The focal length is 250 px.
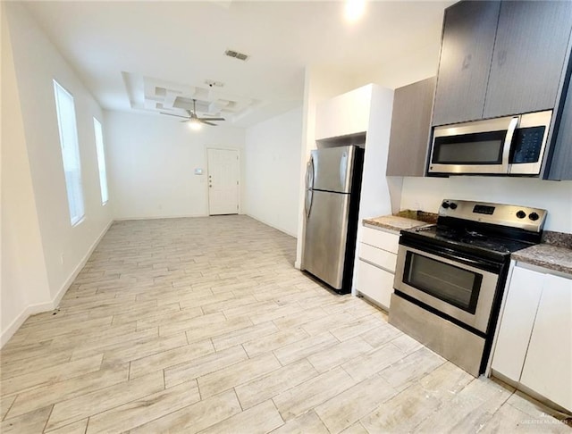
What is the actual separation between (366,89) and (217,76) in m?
2.22

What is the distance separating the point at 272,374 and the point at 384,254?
1.45 meters

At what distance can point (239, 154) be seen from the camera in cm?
739

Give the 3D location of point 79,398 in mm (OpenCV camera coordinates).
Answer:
(-1208, 1067, 1441)

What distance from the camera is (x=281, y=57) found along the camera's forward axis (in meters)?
2.86

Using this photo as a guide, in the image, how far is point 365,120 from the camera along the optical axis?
8.00 feet

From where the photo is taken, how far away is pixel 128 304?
2.46 meters

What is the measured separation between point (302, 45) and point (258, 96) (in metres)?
1.94

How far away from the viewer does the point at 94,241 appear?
4.09 metres

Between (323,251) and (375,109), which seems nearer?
(375,109)

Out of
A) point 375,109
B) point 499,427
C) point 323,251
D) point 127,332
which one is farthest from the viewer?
point 323,251

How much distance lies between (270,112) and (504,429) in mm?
5560

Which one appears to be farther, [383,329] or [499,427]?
[383,329]

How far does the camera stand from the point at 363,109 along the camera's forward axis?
2.45 meters

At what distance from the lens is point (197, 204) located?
705cm

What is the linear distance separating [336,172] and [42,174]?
2.81 meters

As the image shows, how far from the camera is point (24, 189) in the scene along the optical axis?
2045mm

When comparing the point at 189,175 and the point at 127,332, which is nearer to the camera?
the point at 127,332

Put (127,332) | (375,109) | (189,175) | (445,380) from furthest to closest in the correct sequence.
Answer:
(189,175)
(375,109)
(127,332)
(445,380)

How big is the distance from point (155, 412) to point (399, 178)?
290 cm

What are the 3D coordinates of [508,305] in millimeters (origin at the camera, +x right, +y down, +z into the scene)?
(1417, 565, 1562)

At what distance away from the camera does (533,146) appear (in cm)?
157

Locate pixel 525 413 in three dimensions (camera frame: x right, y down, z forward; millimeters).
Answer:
(1404, 1158, 1443)
